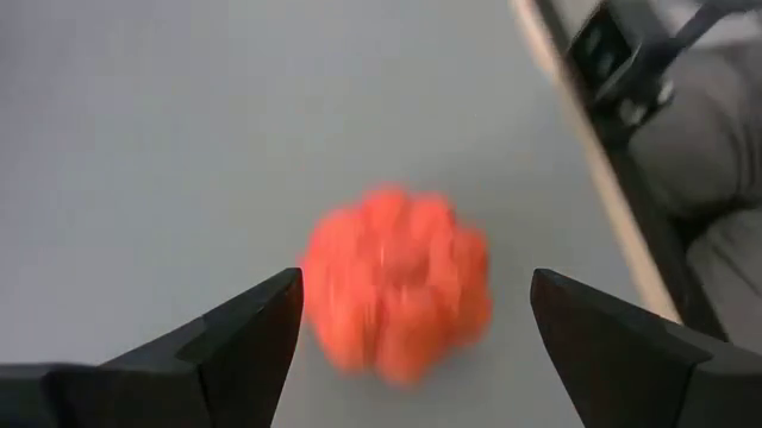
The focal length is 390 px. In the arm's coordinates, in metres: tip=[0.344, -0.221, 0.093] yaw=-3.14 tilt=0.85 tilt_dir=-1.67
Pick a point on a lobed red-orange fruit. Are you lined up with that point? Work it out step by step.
Lobed red-orange fruit: pixel (397, 296)
Spot straight below the gripper: (405, 309)
Error right in the image ≈ -0.003 m
Error up in the image ≈ 0.004 m
Image right, in the arm's axes = (cos(yaw), sin(yaw)) = (cos(-3.14), sin(-3.14)) = (-1.000, -0.002)
Image up, in the arm's axes = (-sin(yaw), cos(yaw)) = (0.002, -1.000)
Move = error right × image right + error up × image up = -0.003 × (-1.000, -0.002) + 0.004 × (0.002, -1.000) = (0.003, -0.004) m
Target = tip + move = (0.344, -0.221) + (0.003, -0.004) = (0.347, -0.225) m
Distance to move = √(0.003² + (-0.004)²) = 0.005 m
Lined up (within 0.02 m)? 0.005 < 0.02, so yes
